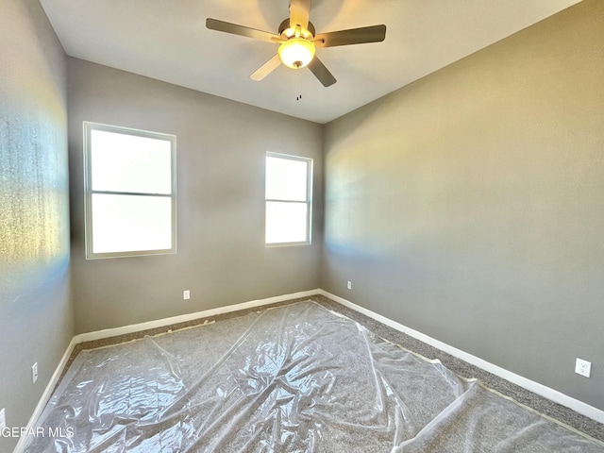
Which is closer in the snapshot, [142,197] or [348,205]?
[142,197]

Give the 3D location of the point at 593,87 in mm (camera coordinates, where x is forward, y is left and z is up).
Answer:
(1644, -2040, 975)

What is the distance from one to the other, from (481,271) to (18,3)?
13.0 ft

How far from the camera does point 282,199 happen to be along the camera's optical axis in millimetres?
3857

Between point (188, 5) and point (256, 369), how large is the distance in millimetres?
3008

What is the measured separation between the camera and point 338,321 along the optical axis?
3.10 meters

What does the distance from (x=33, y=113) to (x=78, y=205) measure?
1.14 meters

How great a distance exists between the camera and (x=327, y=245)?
13.4 feet

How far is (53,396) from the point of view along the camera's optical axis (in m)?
1.74

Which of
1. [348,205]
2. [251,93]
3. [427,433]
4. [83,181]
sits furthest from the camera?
[348,205]

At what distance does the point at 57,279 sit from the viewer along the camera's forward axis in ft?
6.53

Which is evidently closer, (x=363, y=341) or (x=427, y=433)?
(x=427, y=433)

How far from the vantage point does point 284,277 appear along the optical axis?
3.87 meters

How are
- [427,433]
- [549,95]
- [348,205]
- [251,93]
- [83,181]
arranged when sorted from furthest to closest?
[348,205]
[251,93]
[83,181]
[549,95]
[427,433]

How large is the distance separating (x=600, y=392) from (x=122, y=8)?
4477 millimetres

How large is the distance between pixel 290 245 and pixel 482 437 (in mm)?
2949

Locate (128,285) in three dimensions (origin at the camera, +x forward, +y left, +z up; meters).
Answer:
(2.71, 2.00, -0.68)

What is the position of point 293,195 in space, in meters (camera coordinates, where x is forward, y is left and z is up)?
(4.00, 0.14, 0.52)

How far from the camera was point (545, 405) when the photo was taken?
69.8 inches

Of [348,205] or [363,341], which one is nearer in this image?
[363,341]

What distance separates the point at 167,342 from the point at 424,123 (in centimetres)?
373

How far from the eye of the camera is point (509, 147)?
6.70 feet

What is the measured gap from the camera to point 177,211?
2.95 m
